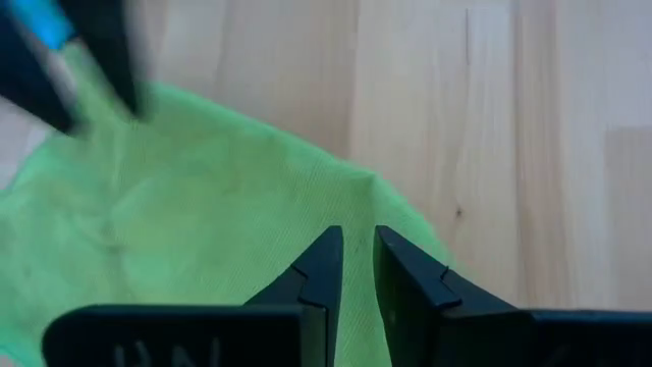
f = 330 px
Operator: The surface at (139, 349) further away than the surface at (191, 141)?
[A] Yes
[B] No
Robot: [B] No
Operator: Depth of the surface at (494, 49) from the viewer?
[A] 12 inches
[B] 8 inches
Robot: [B] 8 inches
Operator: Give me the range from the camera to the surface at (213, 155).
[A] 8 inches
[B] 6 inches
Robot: [A] 8 inches
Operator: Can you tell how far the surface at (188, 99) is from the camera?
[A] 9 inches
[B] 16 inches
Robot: [A] 9 inches
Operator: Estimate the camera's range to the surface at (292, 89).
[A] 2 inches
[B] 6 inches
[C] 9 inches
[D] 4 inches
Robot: [C] 9 inches
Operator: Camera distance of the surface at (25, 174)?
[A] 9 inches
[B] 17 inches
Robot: [A] 9 inches
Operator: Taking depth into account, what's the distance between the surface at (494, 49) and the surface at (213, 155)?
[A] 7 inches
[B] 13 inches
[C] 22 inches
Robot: [A] 7 inches
